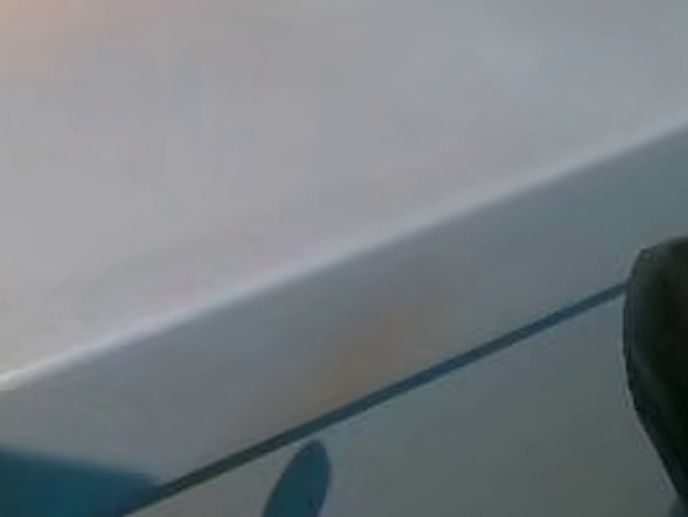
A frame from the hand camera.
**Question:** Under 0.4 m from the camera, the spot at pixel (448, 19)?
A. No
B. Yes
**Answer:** B.

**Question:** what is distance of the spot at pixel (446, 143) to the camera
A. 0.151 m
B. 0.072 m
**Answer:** A.

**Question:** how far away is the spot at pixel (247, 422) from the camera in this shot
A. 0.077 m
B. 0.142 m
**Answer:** B.

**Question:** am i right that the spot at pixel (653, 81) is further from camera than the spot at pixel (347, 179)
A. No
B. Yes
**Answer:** B.

